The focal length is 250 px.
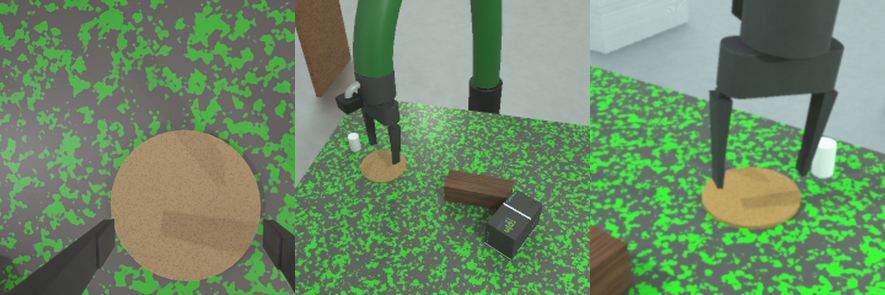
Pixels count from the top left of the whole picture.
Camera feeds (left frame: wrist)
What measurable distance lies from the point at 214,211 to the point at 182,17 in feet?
0.436

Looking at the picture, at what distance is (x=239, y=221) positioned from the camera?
15.4cm

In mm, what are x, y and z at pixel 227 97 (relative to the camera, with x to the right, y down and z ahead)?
(54, -34, 160)

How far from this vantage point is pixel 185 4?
16.8 cm

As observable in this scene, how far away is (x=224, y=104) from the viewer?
16.1 centimetres

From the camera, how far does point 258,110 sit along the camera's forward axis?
0.509ft

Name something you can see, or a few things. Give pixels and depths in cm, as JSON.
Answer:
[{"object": "coaster", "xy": [185, 205], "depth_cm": 16.2}]

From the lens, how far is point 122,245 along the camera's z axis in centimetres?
17.7

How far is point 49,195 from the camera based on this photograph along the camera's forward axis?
19.1 cm

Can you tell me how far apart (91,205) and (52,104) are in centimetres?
7.8

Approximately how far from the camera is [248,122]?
0.157 meters

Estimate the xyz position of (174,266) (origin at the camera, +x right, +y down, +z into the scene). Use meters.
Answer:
(0.018, 0.079, 0.164)

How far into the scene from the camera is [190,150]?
162 mm
